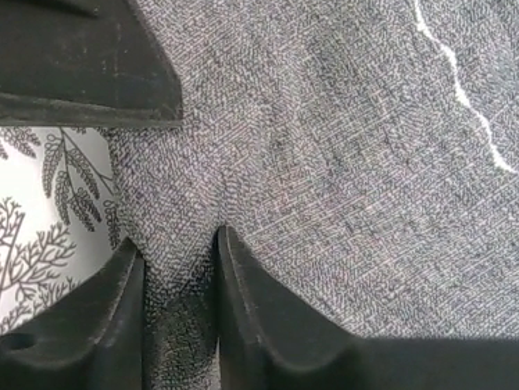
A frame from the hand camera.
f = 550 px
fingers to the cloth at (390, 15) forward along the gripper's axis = 2.3 inches.
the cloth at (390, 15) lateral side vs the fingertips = Right.
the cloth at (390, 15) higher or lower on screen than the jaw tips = Higher.
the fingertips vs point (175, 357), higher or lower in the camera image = Higher.
